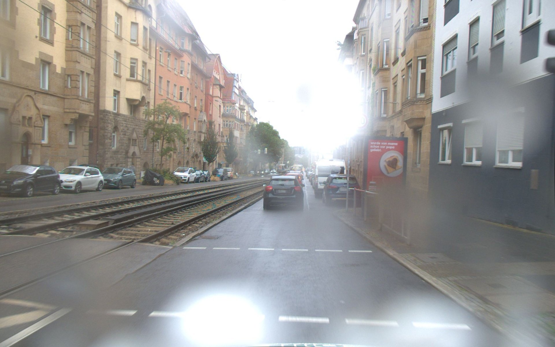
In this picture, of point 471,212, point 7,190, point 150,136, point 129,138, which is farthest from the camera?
point 150,136

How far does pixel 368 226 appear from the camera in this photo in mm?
12596

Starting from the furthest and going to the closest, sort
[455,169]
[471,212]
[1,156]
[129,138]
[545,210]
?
[129,138] > [1,156] > [455,169] > [471,212] > [545,210]

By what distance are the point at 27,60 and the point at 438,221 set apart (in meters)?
26.3

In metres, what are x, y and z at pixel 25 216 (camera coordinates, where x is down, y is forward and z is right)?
(1.24, 13.37, -7.33)

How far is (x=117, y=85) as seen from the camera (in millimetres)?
42450

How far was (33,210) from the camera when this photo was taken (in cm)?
1491

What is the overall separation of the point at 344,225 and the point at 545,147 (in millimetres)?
5446

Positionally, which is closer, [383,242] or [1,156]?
[383,242]

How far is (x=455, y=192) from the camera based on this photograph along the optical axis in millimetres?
17877

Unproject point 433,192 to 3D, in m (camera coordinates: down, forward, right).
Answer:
(0.92, 20.88, 6.77)

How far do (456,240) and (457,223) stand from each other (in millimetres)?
3602

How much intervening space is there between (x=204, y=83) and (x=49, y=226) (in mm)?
69061

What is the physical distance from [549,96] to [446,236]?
418 centimetres

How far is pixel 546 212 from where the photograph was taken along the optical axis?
437 inches

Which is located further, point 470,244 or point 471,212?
point 471,212

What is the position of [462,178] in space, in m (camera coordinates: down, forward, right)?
(0.27, 17.15, 6.62)

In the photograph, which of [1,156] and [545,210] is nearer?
[545,210]

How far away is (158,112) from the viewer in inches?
1810

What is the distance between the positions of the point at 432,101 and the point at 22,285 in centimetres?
1923

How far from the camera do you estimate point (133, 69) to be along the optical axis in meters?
49.0

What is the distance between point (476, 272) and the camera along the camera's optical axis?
6627mm

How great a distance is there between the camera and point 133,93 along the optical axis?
45194mm
